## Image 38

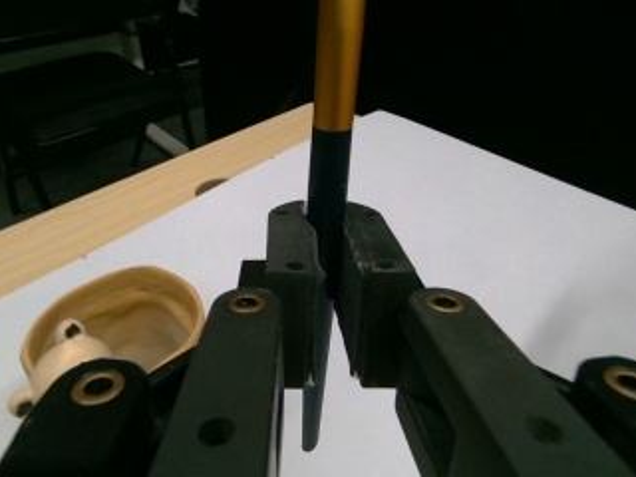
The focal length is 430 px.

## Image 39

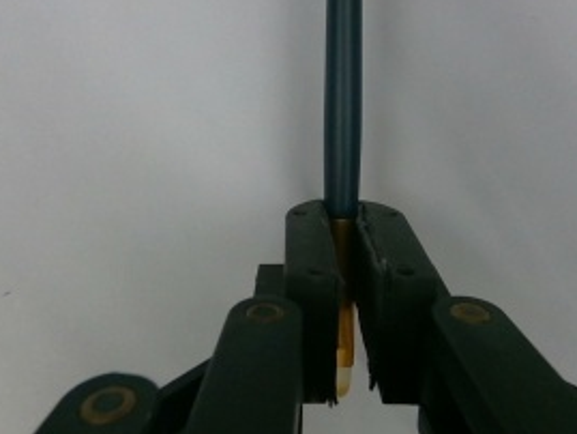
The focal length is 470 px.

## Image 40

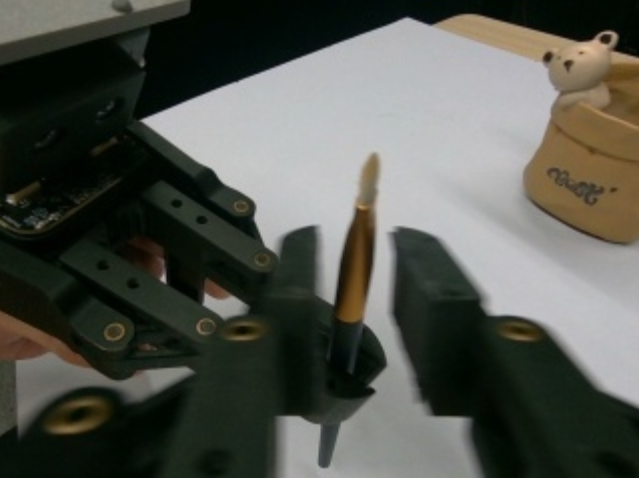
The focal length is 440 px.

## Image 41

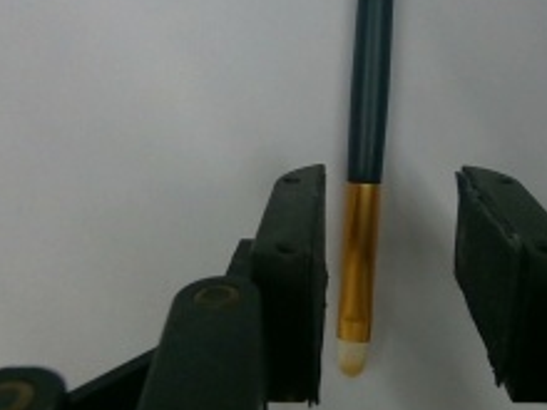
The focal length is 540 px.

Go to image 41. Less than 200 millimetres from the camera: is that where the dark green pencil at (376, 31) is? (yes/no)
yes
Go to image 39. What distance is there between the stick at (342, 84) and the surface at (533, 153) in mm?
About 68 millimetres apart.
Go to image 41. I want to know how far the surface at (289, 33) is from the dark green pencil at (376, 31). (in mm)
Somewhere around 19 millimetres.
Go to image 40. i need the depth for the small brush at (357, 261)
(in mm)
That's 94 millimetres.
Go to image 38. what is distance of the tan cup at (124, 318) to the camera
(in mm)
That's 219 millimetres.
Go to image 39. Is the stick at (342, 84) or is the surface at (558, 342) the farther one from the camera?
The surface at (558, 342) sits farther back.
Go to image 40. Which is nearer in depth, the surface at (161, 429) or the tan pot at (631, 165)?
Pretty sure it's the surface at (161, 429).
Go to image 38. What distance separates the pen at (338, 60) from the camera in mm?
It's 83 millimetres away.
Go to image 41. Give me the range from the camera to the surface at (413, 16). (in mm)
About 111 millimetres.
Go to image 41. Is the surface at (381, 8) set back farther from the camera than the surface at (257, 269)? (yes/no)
yes
